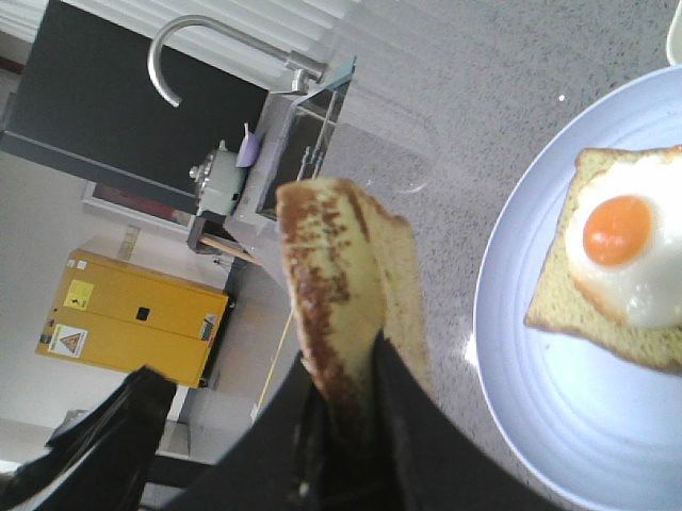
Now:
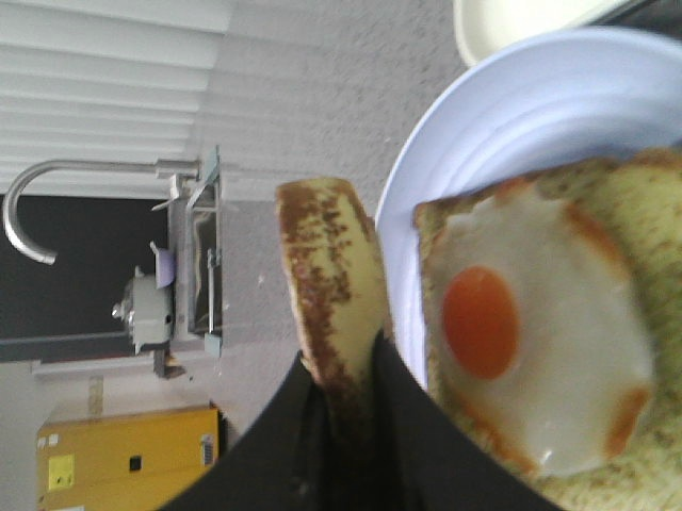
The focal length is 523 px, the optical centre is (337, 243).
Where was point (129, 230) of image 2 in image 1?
[226, 105]
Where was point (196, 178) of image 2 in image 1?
[317, 80]
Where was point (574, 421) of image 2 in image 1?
[658, 300]
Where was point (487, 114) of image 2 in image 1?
[670, 102]
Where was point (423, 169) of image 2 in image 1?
[599, 126]
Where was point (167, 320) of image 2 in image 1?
[234, 198]
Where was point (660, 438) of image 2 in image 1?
out of view
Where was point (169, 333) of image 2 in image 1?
[231, 210]
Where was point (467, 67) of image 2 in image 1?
[660, 64]
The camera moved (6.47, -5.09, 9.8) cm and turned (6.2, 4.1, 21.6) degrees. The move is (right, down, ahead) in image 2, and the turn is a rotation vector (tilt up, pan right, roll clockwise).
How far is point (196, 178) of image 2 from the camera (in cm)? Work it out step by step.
Same point in image 1: (317, 80)
Lens distortion: small
With the camera's turn undone = (317, 80) rotated by (-6.2, -4.1, -21.6) degrees = (234, 163)
Disparity in x = 234 − 196 = 38 px
Pixels from centre = 234 − 337 = -103 px
Depth = (focal length × move right − pixels from centre × move ahead) / disparity = (523 × 6.47 − (-103) × 9.8) / 38 = (3383.81 − (-1009.4)) / 38 = 4393.21 / 38 = 115.6 cm
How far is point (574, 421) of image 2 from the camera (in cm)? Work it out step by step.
Same point in image 1: (658, 300)
Lens distortion: small
With the camera's turn undone = (658, 300) rotated by (-6.2, -4.1, -21.6) degrees = (620, 241)
Disparity in y = 241 − 421 = -180 px
Pixels from centre = 241 − 243 = -2 px
Depth = (focal length × move down − pixels from centre × move ahead) / disparity = (523 × (-5.09) − (-2) × 9.8) / (-180) = (-2662.07 − (-19.6)) / (-180) = -2642.47 / (-180) = 14.7 cm
